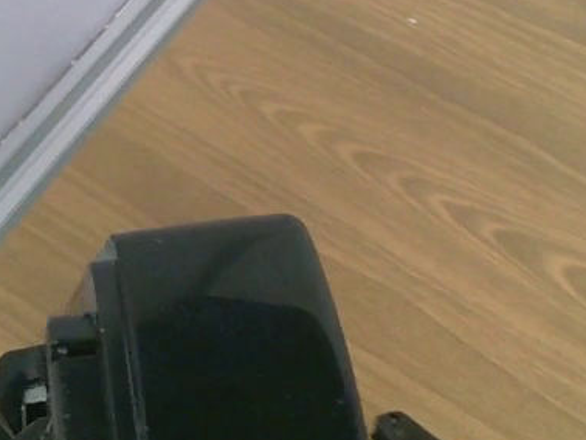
the surface at column 78, row 225 distance from lens	27.8 centimeters
depth to the surface at column 110, row 48	32.0 centimeters
the surface at column 442, row 403 observed depth	27.2 centimeters
measured distance the surface at column 566, row 228 to the surface at column 579, row 403	8.6 centimeters
larger camera distance the surface at column 579, row 403 or the surface at column 453, row 140	the surface at column 453, row 140
